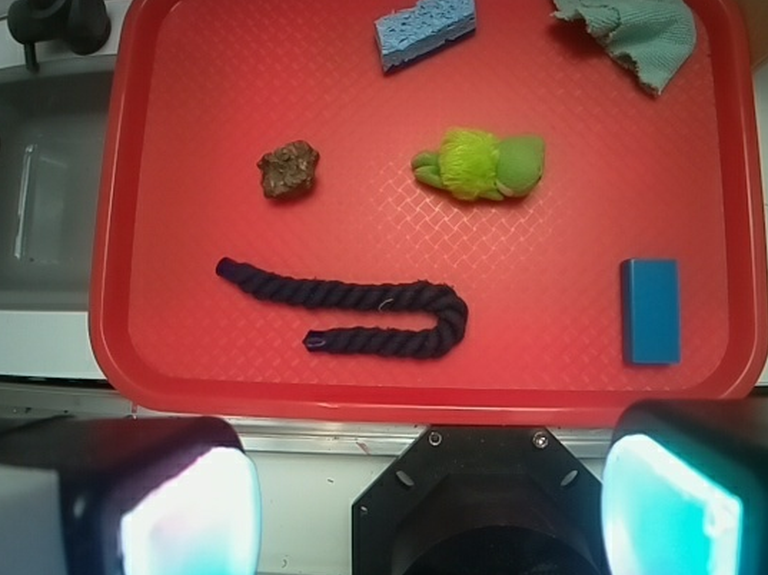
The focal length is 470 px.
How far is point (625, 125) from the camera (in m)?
0.299
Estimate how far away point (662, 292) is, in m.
0.279
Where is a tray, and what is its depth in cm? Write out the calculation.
Location: (140, 341)
Edges: (102, 179), (758, 190)
Apparent size = √((758 - 102)² + (190 - 179)²) = 656 px
True size ≈ 41.6 cm
Depth = focal length · true size / apparent size = 470 · 41.6 / 656 = 29.8 cm
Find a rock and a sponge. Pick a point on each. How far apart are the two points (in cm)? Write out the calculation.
Rock: pixel (289, 169), depth ≈ 28.8 cm
Sponge: pixel (426, 26), depth ≈ 29.2 cm
Difference across the image ≈ 12.4 cm
Depth difference = 29.2 - 28.8 = 0.4 cm
Total distance = √(difference across the image² + depth difference²) = √(12.4² + 0.4²) = 12.4 cm
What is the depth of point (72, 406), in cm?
29.7
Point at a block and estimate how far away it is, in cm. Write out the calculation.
Location: (650, 309)
Edges: (650, 259), (650, 365)
Apparent size = 365 - 259 = 106 px
True size ≈ 6.3 cm
Depth = focal length · true size / apparent size = 470 · 6.3 / 106 = 27.9 cm
